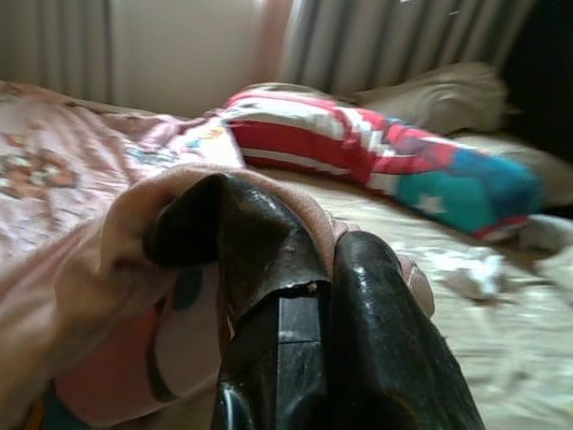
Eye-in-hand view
**Question:** Does the surface at <389, 269> appear closer to the camera than the striped pillow at <384, 154> in this picture?
**Answer:** Yes

**Question:** quick q: the surface at <90, 122> under 160 cm from the cam?
**Answer:** Yes

**Question:** depth of the surface at <176, 125>
**Answer:** Looking through the camera, the surface at <176, 125> is about 120 cm away.

